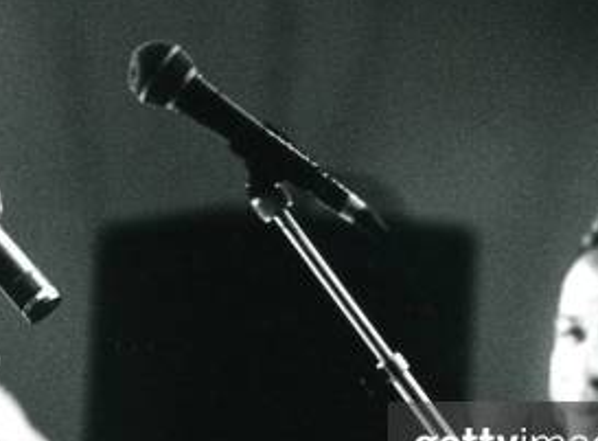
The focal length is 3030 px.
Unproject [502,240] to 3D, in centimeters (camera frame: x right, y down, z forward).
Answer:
(37, 4, 547)

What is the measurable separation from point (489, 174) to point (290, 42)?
0.43 meters

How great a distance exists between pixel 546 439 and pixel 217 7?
975 millimetres

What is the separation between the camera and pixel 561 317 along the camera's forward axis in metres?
5.43

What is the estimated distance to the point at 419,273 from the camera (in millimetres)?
5408

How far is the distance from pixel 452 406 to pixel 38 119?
894 mm

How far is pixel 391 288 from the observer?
17.6 feet

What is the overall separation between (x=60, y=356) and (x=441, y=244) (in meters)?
0.71

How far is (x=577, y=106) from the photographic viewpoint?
557cm

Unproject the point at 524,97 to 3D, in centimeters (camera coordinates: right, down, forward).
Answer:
(41, -22, 557)

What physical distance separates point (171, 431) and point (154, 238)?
35 cm

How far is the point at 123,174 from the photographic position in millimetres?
5388

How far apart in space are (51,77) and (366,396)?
80 cm

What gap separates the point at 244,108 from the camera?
5429 mm

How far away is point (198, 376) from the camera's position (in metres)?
5.31

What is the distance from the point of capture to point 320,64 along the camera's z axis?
551cm

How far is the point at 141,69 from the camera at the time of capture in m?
5.41

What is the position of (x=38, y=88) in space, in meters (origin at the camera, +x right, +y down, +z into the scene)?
(-0.46, -0.23, 5.41)
